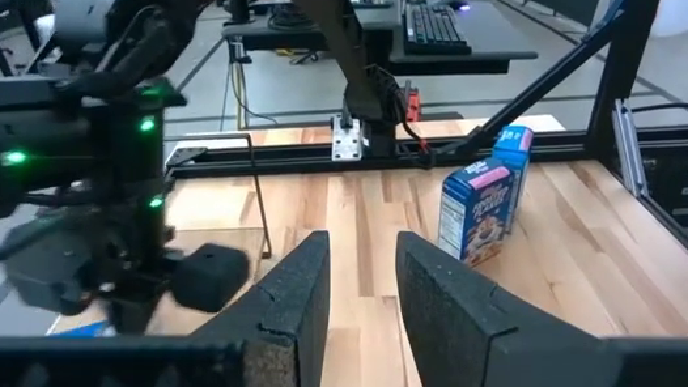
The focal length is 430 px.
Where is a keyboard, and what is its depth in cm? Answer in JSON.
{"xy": [430, 21], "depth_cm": 118.0}
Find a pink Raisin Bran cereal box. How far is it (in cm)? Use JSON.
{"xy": [476, 188], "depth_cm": 45.2}
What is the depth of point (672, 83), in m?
2.962
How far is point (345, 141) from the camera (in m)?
0.766
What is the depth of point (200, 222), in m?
0.636
